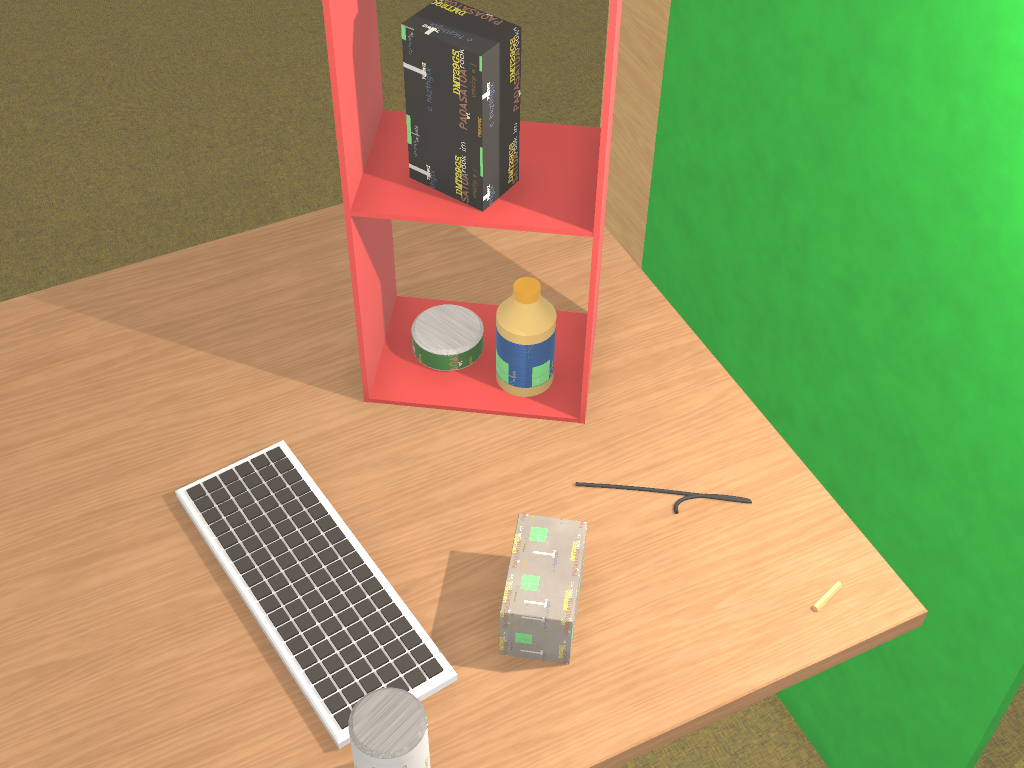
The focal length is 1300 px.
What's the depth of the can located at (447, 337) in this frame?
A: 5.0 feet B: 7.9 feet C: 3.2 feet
A
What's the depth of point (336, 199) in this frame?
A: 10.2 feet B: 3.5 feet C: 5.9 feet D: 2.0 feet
A
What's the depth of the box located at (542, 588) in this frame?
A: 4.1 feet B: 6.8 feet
A
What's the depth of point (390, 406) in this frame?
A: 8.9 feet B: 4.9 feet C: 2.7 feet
B
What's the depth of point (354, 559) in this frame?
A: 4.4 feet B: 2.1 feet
A
